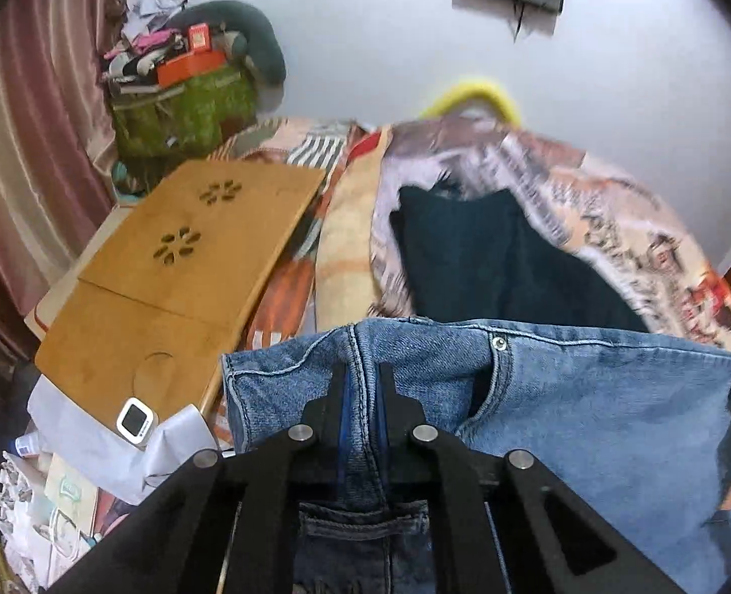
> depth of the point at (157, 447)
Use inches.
7.8 inches
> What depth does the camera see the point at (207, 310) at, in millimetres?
328 millimetres
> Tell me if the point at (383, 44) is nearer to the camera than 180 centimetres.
yes
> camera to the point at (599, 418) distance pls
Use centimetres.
11.8 centimetres
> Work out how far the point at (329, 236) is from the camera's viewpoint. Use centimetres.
39.5 centimetres
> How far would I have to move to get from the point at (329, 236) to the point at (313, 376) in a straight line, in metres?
0.291 metres
